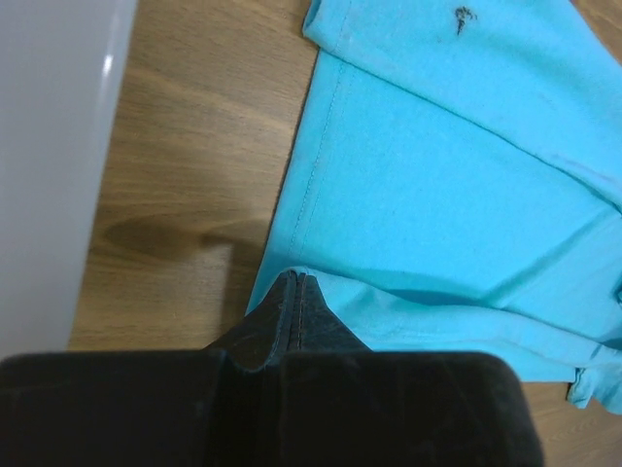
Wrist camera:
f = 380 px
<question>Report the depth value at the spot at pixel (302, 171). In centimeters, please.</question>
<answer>Roughly 17 cm</answer>
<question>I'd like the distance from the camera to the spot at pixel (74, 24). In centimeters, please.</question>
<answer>Roughly 11 cm</answer>
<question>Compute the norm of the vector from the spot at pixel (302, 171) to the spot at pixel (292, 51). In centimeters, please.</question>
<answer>Roughly 5 cm</answer>
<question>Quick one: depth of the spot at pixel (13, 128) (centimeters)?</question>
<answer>Roughly 12 cm</answer>
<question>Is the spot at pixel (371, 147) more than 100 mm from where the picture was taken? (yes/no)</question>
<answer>Yes</answer>
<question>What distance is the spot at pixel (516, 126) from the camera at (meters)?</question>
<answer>Roughly 0.22 m</answer>
